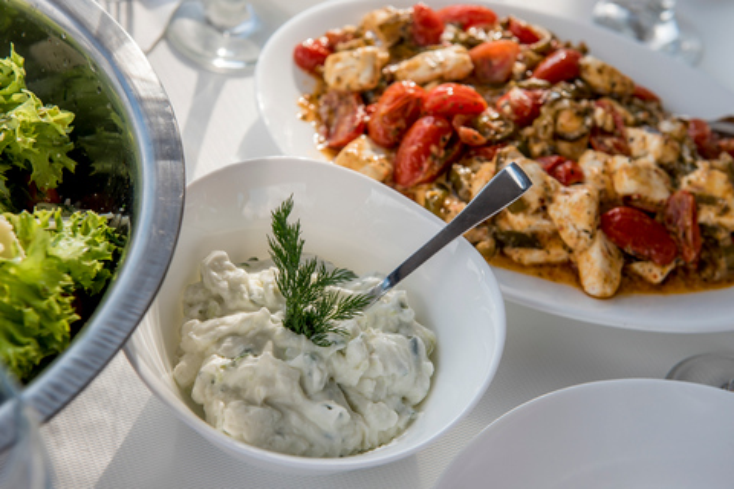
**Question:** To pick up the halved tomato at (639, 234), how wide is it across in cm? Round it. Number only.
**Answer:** 2

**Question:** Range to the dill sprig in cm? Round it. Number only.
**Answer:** 41

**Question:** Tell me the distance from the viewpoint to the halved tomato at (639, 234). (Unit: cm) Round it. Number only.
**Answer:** 51

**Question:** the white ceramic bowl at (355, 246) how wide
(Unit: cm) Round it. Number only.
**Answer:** 14

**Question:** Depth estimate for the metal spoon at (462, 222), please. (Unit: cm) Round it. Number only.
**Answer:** 42

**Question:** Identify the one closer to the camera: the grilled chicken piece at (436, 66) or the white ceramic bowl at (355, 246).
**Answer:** white ceramic bowl

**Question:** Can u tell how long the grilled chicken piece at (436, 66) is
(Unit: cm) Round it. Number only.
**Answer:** 4

